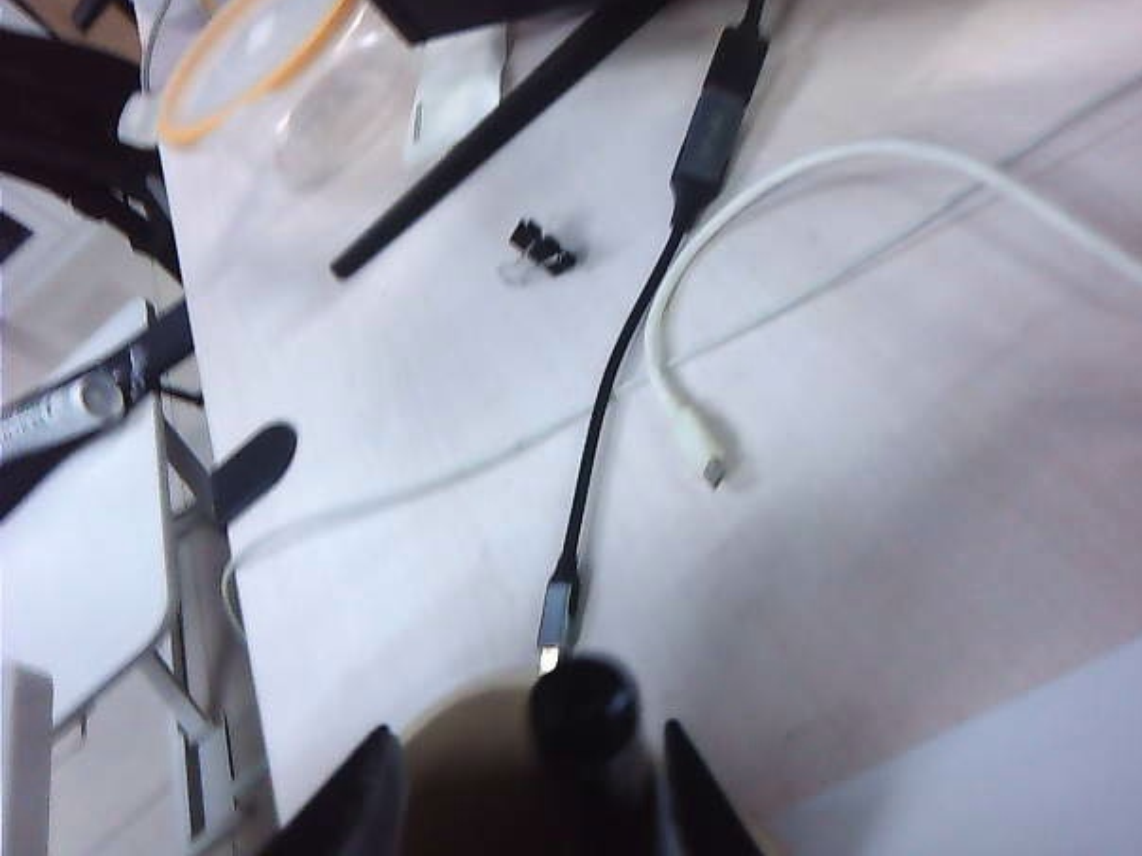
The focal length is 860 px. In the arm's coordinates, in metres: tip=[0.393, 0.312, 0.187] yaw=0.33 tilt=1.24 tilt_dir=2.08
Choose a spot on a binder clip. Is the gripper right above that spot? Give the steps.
Binder clip: pixel (543, 250)
Spot straight below the gripper: below the picture
Error right in the picture ≈ -0.093 m
Error up in the picture ≈ 0.238 m
Picture right, in the arm's axes = (cos(yaw), sin(yaw)) = (cos(0.33), sin(0.33)) = (0.946, 0.324)
Picture up, in the arm's axes = (-sin(yaw), cos(yaw)) = (-0.324, 0.946)
Move = error right × picture right + error up × picture up = -0.093 × (0.946, 0.324) + 0.238 × (-0.324, 0.946) = (-0.165, 0.195) m
Target = tip + move = (0.393, 0.312) + (-0.165, 0.195) = (0.228, 0.507) m
Distance to move = √((-0.165)² + 0.195²) = 0.255 m
Lined up (within 0.02 m)? 0.255 ≥ 0.02, so no
